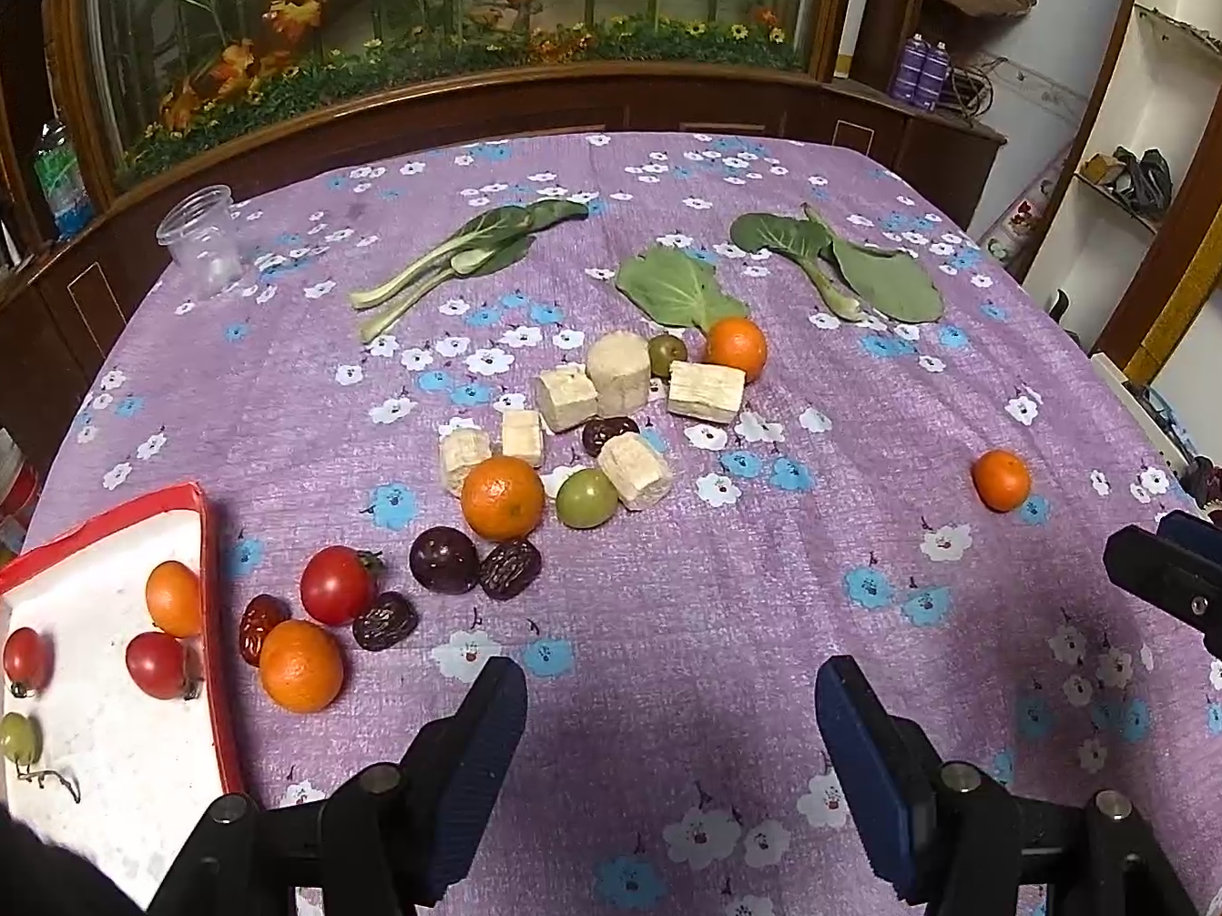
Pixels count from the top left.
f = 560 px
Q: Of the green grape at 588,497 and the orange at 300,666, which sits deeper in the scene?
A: the green grape
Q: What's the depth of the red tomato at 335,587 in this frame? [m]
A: 0.191 m
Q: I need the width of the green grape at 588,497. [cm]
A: 2.7 cm
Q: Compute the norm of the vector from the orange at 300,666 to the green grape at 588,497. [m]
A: 0.135 m
